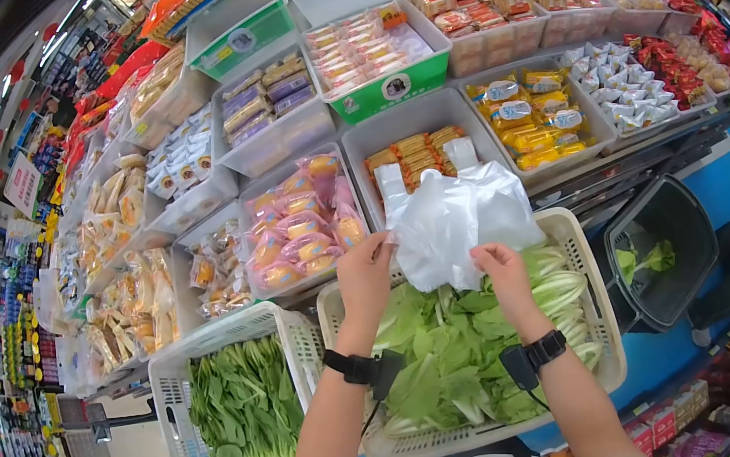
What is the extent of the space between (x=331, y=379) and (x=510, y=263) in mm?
299

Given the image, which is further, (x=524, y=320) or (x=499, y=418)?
(x=499, y=418)

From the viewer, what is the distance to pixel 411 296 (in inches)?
27.98

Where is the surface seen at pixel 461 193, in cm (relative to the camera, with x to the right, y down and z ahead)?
(18.4, -6.9, 57.6)

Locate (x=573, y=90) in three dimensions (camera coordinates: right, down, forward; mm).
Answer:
(508, -373, 598)

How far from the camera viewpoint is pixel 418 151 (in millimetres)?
778

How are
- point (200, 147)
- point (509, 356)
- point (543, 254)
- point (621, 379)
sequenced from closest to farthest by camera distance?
point (509, 356) < point (621, 379) < point (543, 254) < point (200, 147)

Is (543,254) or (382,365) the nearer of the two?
(382,365)

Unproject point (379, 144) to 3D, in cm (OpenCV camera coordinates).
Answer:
(3.5, -22.4, 80.4)

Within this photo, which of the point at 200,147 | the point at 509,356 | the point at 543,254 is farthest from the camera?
the point at 200,147

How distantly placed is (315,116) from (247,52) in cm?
28.5

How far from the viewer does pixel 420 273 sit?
2.017ft

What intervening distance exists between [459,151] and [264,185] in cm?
49.8

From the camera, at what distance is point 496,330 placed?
56.5cm

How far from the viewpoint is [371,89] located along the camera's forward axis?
2.620 ft

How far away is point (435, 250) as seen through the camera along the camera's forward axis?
44.4 cm

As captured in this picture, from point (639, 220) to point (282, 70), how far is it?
1419 millimetres

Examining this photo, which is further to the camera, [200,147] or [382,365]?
[200,147]

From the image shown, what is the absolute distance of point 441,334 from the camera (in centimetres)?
61.2

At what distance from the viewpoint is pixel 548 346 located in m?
0.336

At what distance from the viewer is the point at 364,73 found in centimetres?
59.4

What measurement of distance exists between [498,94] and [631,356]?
0.957 m

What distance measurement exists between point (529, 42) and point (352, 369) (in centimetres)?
84.2
